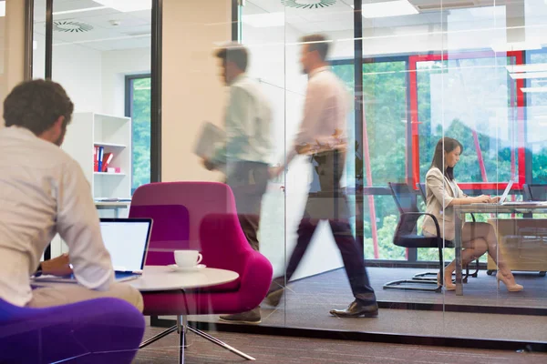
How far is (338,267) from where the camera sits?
11.0ft

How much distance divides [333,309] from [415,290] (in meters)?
0.43

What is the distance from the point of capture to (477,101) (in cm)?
328

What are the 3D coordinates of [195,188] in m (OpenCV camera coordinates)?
(-0.35, 0.03, 3.05)

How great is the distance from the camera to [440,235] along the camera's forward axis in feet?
10.8

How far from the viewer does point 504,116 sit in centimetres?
326

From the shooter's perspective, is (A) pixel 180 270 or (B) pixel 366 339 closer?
(A) pixel 180 270

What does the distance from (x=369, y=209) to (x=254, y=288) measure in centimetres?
87

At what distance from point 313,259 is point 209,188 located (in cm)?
67

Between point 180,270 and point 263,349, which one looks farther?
point 263,349

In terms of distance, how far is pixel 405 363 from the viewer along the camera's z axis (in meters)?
3.02

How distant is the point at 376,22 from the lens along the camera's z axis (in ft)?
11.1

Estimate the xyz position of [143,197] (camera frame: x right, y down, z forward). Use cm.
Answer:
(-48, 6, 248)

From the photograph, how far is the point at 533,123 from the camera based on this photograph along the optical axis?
3225 mm

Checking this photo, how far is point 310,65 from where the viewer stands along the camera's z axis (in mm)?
3412

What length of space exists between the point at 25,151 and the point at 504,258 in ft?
8.03

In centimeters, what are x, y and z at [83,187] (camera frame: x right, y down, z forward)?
(-43, 1, 151)

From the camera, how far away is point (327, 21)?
134 inches

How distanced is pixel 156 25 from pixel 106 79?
3.29ft

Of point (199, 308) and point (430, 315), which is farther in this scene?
point (430, 315)

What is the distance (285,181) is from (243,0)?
1.01 m
